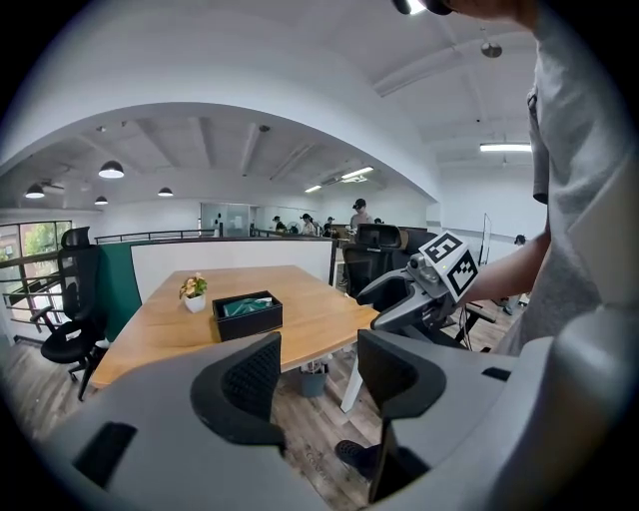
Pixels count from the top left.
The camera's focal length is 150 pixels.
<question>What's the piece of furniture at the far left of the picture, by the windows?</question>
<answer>It's a black office chair.</answer>
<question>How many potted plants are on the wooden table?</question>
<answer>There is one potted plant on the table.</answer>
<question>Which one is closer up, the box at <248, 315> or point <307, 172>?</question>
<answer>the box at <248, 315></answer>
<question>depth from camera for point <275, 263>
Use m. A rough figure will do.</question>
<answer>approximately 1.33 m</answer>
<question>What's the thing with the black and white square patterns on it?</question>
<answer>It's a hand-held gripper with fiducial markers on it.</answer>
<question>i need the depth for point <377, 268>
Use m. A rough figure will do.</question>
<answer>approximately 1.02 m</answer>
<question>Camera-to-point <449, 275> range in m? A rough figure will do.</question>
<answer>approximately 0.17 m</answer>
